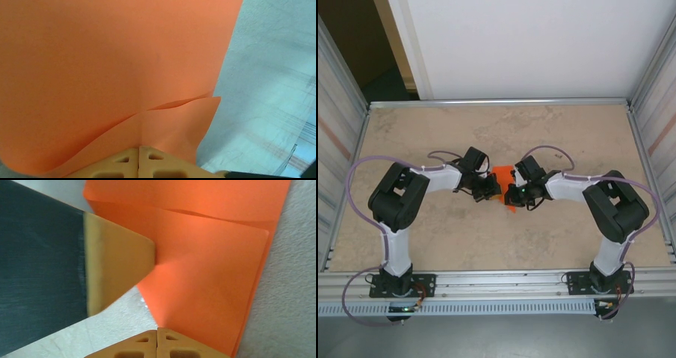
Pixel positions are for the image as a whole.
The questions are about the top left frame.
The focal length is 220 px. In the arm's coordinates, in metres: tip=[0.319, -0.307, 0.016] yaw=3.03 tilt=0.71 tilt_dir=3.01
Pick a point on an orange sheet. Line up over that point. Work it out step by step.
Orange sheet: pixel (104, 44)
Where the gripper would land: (136, 156)
Offset right in the picture ≈ -0.013 m
Offset up in the picture ≈ 0.053 m
Picture right, in the arm's axes = (cos(yaw), sin(yaw)) = (cos(3.03), sin(3.03)) = (-0.994, 0.111)
Picture up, in the arm's axes = (-sin(yaw), cos(yaw)) = (-0.111, -0.994)
Move = offset right × picture right + offset up × picture up = -0.013 × (-0.994, 0.111) + 0.053 × (-0.111, -0.994) = (0.007, -0.054) m
Goal = tip + move = (0.319, -0.307) + (0.007, -0.054) = (0.326, -0.361) m
Distance to move = √(0.007² + (-0.054)²) = 0.054 m
Lined up before moving (within 0.02 m)? 0.054 ≥ 0.02, so no
